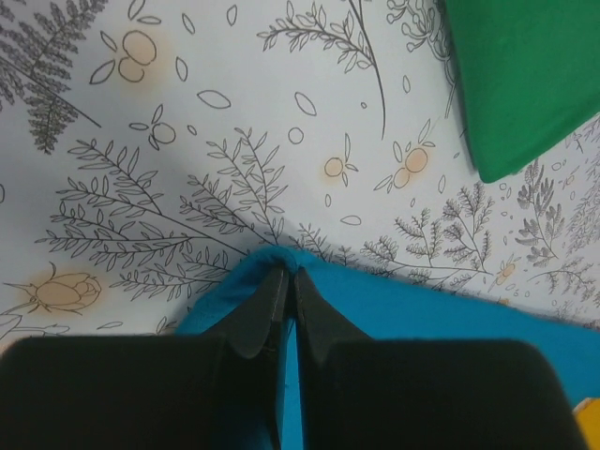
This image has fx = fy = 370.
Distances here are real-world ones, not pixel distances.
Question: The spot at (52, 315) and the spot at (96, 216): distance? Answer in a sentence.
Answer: The real-world distance between the spot at (52, 315) and the spot at (96, 216) is approximately 4.2 centimetres.

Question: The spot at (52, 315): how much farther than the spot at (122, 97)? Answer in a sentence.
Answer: Taking the spot at (122, 97) as the reference, the spot at (52, 315) is farther away by 2.4 centimetres.

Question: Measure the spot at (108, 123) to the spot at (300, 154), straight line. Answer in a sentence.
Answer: Between the spot at (108, 123) and the spot at (300, 154), the distance is 6.4 centimetres.

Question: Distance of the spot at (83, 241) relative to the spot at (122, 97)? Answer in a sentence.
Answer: Measured in 3D, the distance from the spot at (122, 97) to the spot at (83, 241) is 4.8 centimetres.

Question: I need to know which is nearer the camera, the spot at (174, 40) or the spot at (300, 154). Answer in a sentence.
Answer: In this photo, of the spot at (174, 40) and the spot at (300, 154), the one closer to the camera is the spot at (174, 40).

